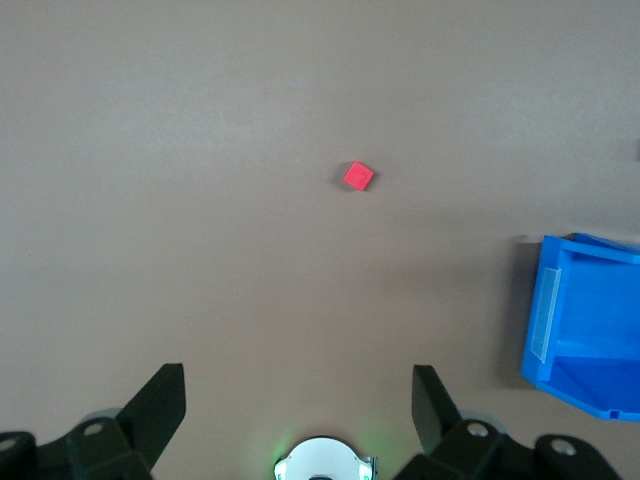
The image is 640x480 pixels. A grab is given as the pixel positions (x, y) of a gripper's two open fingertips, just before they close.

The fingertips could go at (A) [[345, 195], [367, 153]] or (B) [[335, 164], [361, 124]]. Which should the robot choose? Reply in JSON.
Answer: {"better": "A", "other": "misses"}

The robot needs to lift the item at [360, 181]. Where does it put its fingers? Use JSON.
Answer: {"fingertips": [[343, 167], [373, 185]]}

